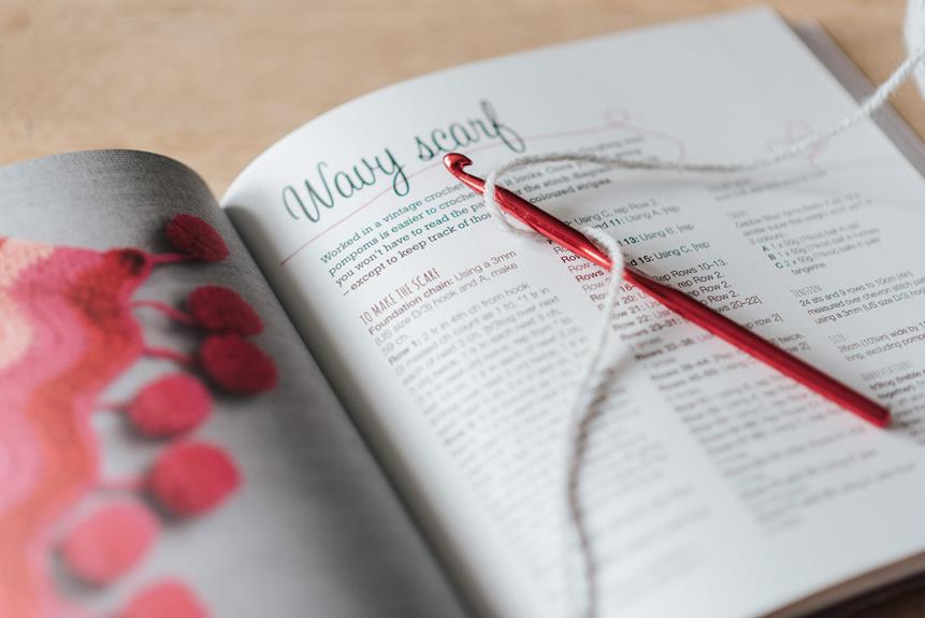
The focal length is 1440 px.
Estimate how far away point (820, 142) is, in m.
0.45
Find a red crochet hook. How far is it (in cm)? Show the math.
Location: (676, 301)
Opposite edges: (444, 162), (889, 424)
Span in the image = sqrt((889 - 444)**2 + (424 - 162)**2) = 516 px
Physical span ~ 14.0 cm
Distance = focal length * physical span / span in the image = 1440 * 14.0 / 516 = 39.1 cm
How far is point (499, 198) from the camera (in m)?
0.41
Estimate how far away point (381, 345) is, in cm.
39.9
